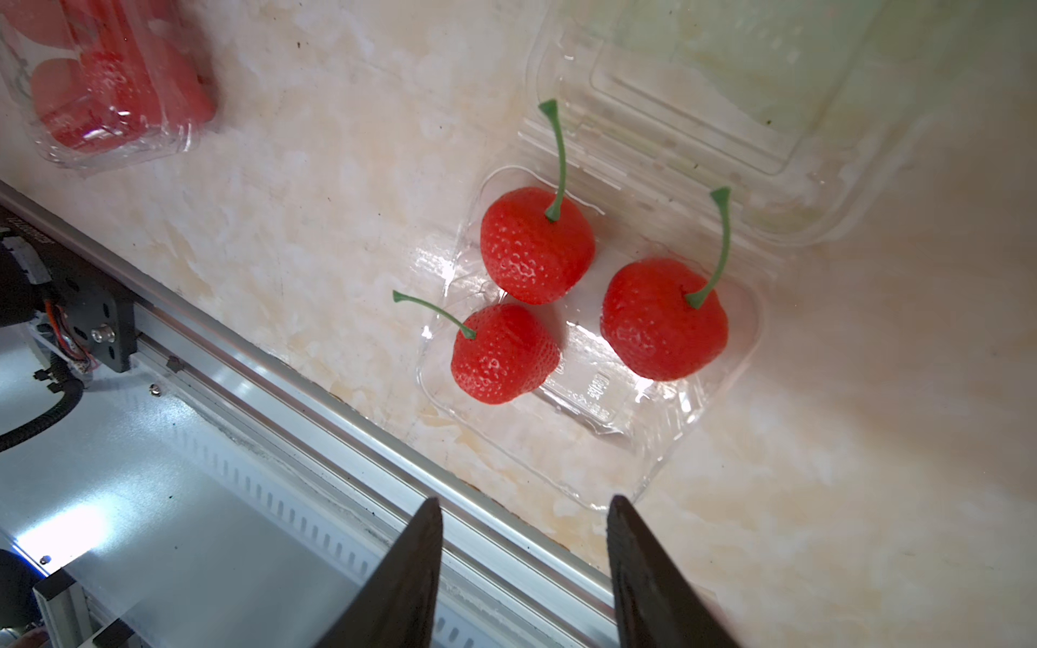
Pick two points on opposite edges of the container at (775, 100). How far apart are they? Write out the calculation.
Real span ≈ 11.1 cm
Edges: (529, 64), (792, 253)
Span in pixels = √((792 - 529)² + (253 - 64)²) = 324 px
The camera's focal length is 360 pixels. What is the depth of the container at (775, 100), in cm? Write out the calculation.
Distance from the camera = focal length · real span / span in pixels = 360 · 11.1 / 324 = 12.3 cm
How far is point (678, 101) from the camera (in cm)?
12.1
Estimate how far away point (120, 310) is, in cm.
25.0
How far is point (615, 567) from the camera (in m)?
0.090
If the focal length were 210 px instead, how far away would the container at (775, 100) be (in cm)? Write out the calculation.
Distance from the camera = focal length · real span / span in pixels = 210 · 11.1 / 324 = 7.2 cm
